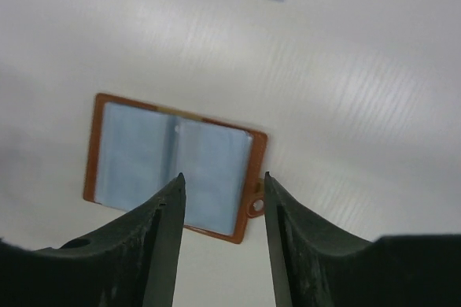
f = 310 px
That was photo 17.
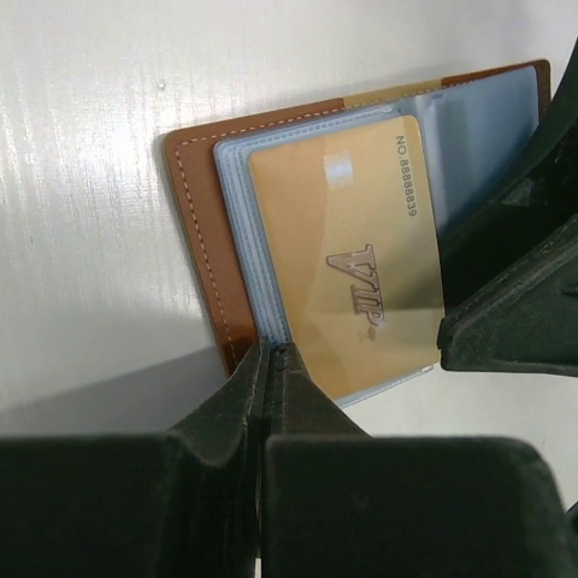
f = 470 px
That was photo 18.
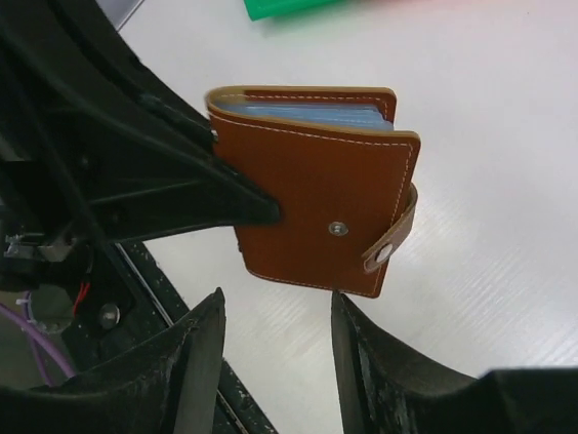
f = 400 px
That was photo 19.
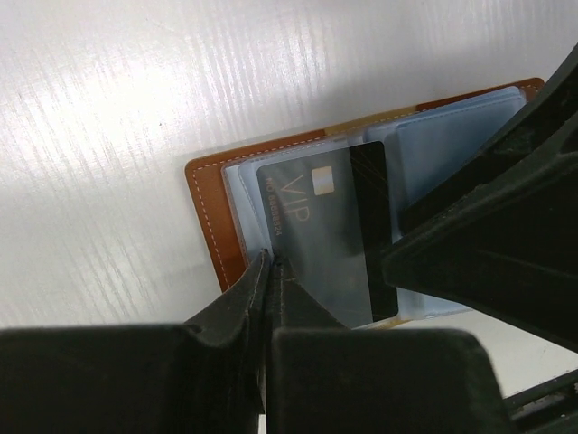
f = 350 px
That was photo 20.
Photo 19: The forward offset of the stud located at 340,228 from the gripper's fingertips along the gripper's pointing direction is 0.041m.
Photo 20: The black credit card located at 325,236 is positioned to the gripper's right.
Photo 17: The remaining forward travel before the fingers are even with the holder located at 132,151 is 0.091m.
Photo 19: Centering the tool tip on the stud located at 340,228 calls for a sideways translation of 0.027m right.
